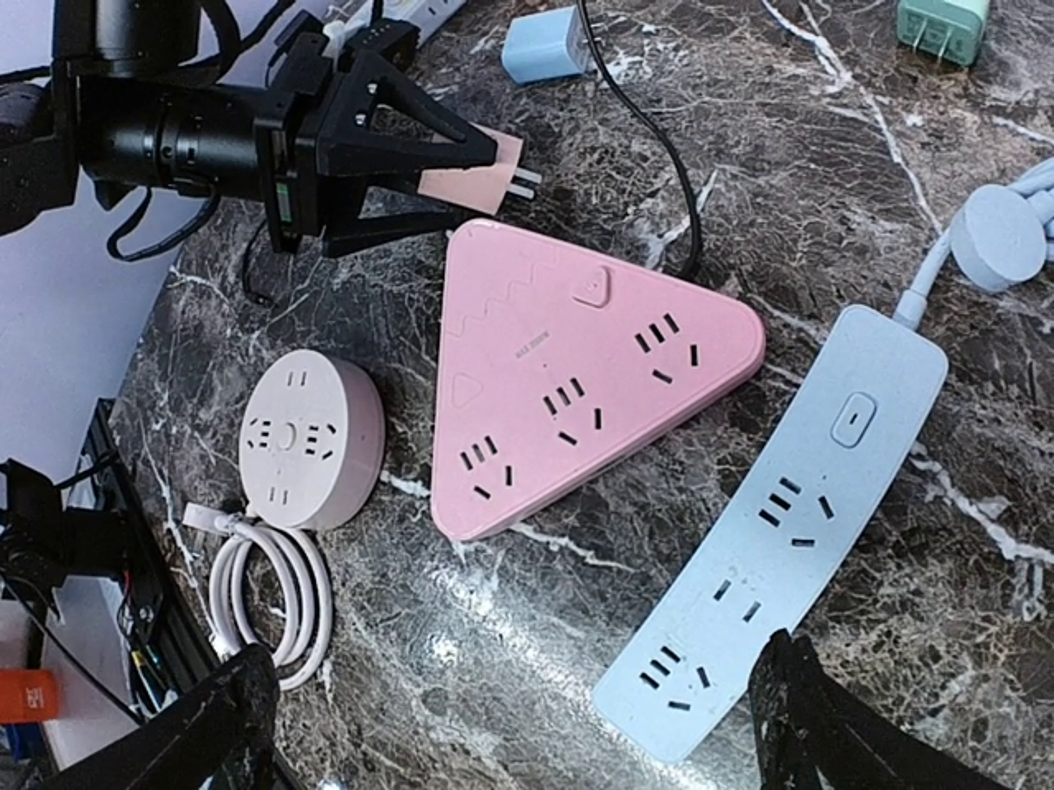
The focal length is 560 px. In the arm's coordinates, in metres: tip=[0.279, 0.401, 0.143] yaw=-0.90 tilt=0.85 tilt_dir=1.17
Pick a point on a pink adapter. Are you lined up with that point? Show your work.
Pink adapter: at (580, 353)
Spot straight below the gripper: (657, 617)
Error right in the image ≈ -0.022 m
Error up in the image ≈ 0.096 m
Image right, in the arm's axes = (cos(yaw), sin(yaw)) = (cos(-0.90), sin(-0.90)) = (0.622, -0.783)
Image up, in the arm's axes = (-sin(yaw), cos(yaw)) = (0.783, 0.622)
Move = error right * image right + error up * image up = -0.022 * (0.622, -0.783) + 0.096 * (0.783, 0.622) = (0.061, 0.077) m
New position = tip + move = (0.279, 0.401) + (0.061, 0.077) = (0.340, 0.478) m
Distance to move = sqrt(0.061^2 + 0.077^2) = 0.098 m
Lined up (within 0.02 m)? 0.098 >= 0.02, so no
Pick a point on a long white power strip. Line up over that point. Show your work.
Long white power strip: at (820, 476)
Spot straight below the gripper: (657, 617)
Error right in the image ≈ 0.058 m
Error up in the image ≈ 0.043 m
Image right, in the arm's axes = (cos(yaw), sin(yaw)) = (cos(-0.90), sin(-0.90)) = (0.622, -0.783)
Image up, in the arm's axes = (-sin(yaw), cos(yaw)) = (0.783, 0.622)
Move = error right * image right + error up * image up = 0.058 * (0.622, -0.783) + 0.043 * (0.783, 0.622) = (0.070, -0.019) m
New position = tip + move = (0.279, 0.401) + (0.070, -0.019) = (0.349, 0.382) m
Distance to move = sqrt(0.070^2 + (-0.019)^2) = 0.073 m
Lined up to begin with (within 0.02 m)? 0.073 >= 0.02, so no
